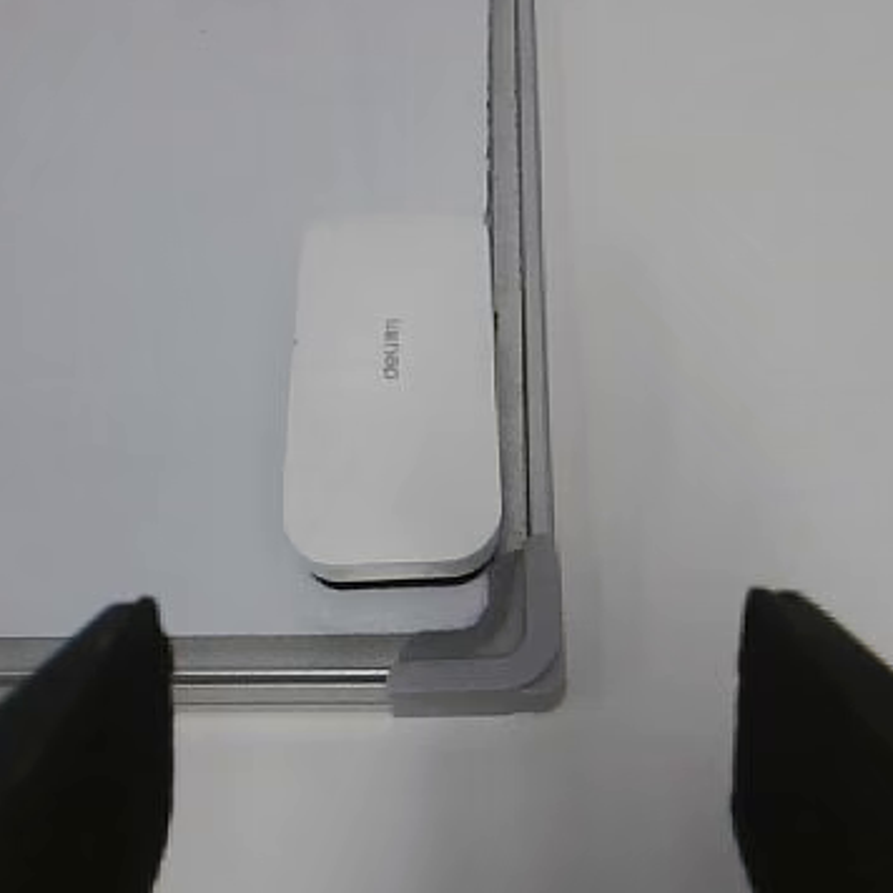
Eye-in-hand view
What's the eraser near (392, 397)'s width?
6.5 centimeters
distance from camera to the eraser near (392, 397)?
37.3 centimeters
